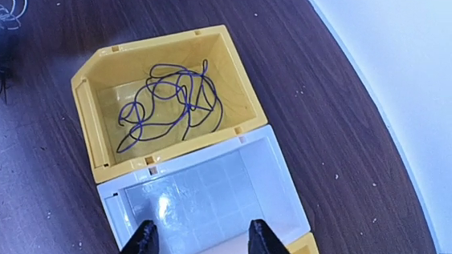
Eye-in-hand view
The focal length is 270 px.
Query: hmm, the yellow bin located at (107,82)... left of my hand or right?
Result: Going by the photo, left.
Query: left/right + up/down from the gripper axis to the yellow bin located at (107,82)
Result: The gripper should go 107 millimeters left and 27 millimeters down.
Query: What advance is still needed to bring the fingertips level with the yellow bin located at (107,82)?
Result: I'd say 214 millimeters.
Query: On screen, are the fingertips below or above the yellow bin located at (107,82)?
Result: In the photo, the fingertips are below the yellow bin located at (107,82).
